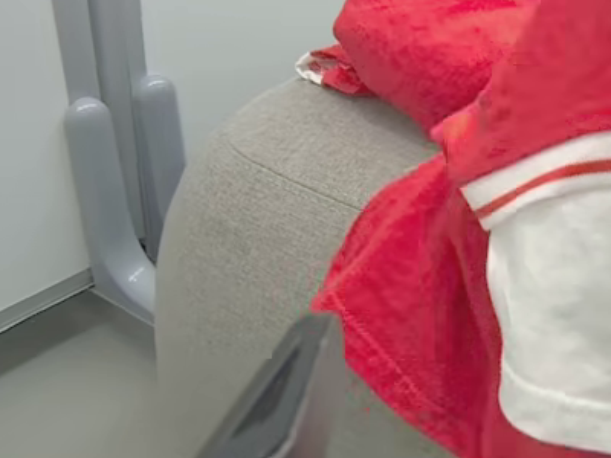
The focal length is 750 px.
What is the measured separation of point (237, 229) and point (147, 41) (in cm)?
37.0

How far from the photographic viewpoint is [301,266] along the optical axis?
39.8 centimetres

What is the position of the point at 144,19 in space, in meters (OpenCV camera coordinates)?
(-0.136, -0.182, 0.733)

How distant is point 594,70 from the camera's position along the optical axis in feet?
0.59

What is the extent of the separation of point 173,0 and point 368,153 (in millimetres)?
403

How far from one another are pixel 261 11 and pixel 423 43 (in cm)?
47.4

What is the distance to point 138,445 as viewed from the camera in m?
0.69

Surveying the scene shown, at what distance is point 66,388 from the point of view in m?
0.75

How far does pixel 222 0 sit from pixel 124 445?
0.43 m

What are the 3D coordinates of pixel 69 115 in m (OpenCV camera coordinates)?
(-0.192, -0.092, 0.698)

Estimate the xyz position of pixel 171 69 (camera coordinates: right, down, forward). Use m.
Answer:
(-0.120, -0.147, 0.775)

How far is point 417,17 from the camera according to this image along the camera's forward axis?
399mm

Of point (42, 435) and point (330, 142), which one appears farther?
point (42, 435)

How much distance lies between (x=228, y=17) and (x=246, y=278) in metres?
0.45

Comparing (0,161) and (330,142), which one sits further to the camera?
(0,161)

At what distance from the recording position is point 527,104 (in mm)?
193

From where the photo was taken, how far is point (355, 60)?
0.43 m

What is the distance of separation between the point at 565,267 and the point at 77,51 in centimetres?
58.8

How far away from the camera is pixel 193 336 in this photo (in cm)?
46.8

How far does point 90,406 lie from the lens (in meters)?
0.73

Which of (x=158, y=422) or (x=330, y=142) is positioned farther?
(x=158, y=422)
